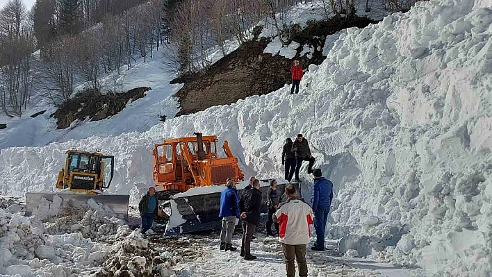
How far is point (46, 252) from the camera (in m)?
6.719
